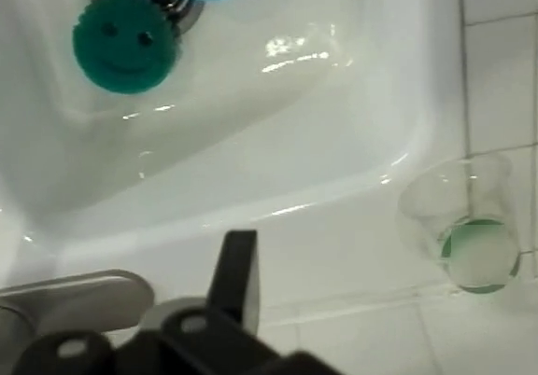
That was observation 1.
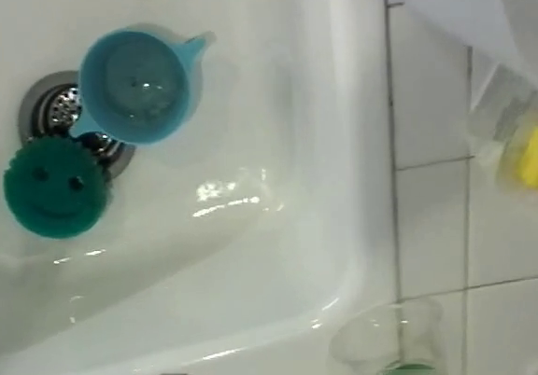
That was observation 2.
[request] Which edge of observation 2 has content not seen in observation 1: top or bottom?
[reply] Top
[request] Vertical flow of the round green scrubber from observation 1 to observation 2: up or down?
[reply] Down
